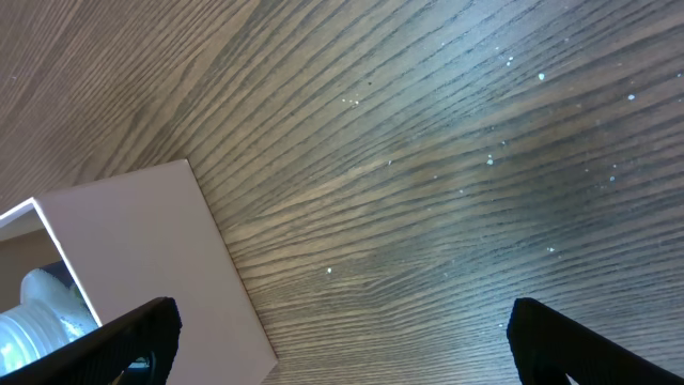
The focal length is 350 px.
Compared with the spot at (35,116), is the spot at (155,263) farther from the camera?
No
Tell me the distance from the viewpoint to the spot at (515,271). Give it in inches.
8 inches
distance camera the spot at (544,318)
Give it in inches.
3 inches
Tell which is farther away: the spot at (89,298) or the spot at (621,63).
The spot at (89,298)
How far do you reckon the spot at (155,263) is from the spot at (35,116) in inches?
10 inches
